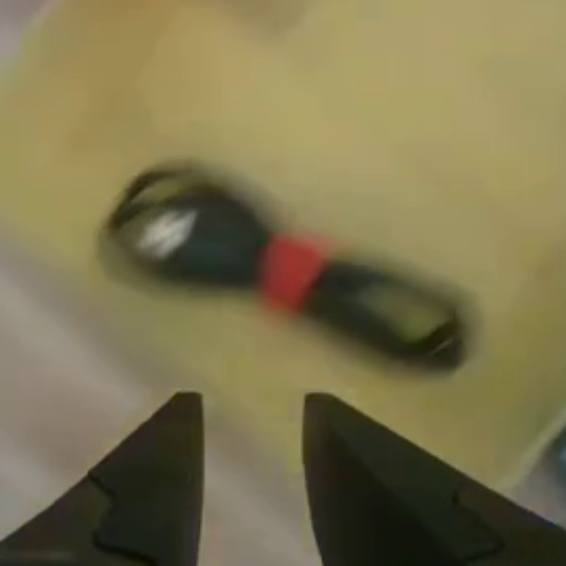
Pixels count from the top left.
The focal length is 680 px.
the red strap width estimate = 0.7 in.
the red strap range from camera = 8.8 in.
